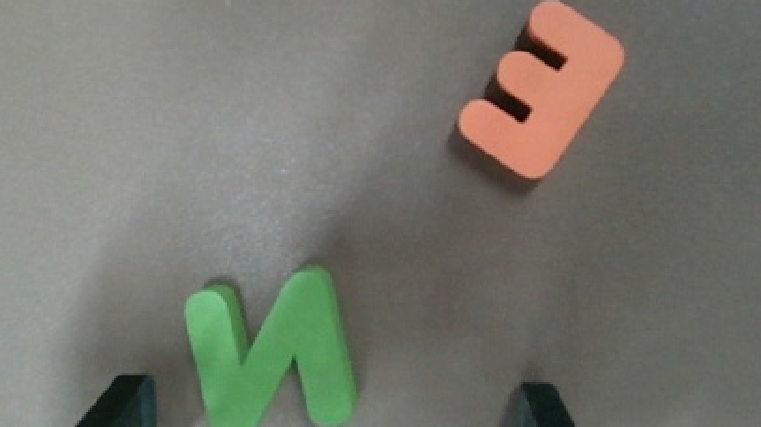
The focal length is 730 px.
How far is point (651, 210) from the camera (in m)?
0.146
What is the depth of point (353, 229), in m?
0.150
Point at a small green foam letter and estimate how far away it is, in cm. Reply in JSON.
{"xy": [300, 334], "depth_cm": 14.5}
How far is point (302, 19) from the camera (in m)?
0.150
